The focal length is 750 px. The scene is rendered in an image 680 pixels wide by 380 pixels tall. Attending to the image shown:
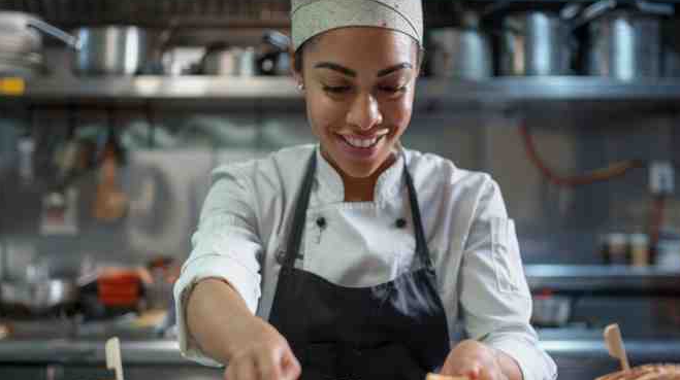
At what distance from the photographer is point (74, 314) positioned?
12.3 feet

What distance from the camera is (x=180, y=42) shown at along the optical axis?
4.12 meters

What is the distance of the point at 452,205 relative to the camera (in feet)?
6.31

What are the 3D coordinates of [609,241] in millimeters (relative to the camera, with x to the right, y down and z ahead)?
(1444, 277, 3967)

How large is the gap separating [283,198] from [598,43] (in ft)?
7.39

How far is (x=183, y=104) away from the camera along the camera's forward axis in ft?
13.4

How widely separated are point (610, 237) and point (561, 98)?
95 cm

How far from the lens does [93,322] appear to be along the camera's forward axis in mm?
3414

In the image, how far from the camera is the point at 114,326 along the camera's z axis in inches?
128

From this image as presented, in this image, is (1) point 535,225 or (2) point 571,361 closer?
(2) point 571,361

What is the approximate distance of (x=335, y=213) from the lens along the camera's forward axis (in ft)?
6.29

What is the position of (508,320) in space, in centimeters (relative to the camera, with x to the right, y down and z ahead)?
(39, 30, 172)

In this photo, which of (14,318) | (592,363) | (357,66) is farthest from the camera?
(14,318)

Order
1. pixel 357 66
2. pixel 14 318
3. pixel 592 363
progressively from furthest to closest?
pixel 14 318 → pixel 592 363 → pixel 357 66

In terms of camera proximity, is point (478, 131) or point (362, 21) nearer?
point (362, 21)

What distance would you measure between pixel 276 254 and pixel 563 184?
258cm

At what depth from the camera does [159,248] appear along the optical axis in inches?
160

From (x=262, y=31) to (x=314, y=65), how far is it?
2594 mm

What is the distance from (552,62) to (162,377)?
2.27m

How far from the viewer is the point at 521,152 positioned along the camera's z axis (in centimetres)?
409

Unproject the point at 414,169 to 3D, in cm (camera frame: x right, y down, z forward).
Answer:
(20, -6, 200)

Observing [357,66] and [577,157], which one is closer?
[357,66]

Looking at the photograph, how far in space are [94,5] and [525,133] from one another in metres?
2.43
